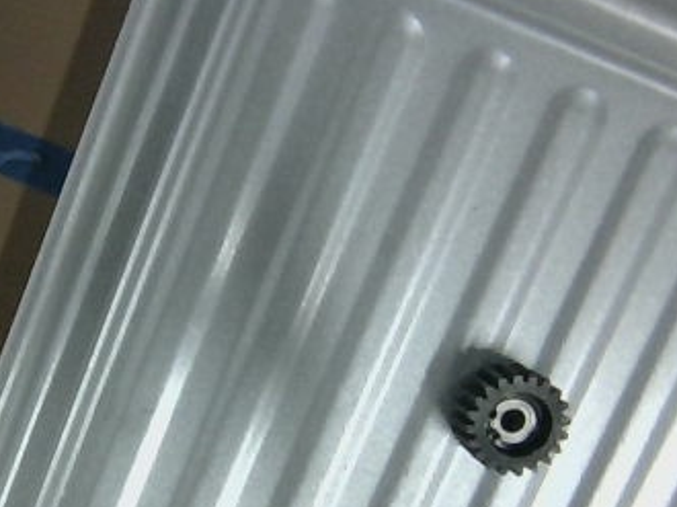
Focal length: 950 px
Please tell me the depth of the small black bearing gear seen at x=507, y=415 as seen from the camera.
The small black bearing gear seen at x=507, y=415 sits about 19.6 cm away.

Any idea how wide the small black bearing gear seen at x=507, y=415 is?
Around 2.2 cm across.

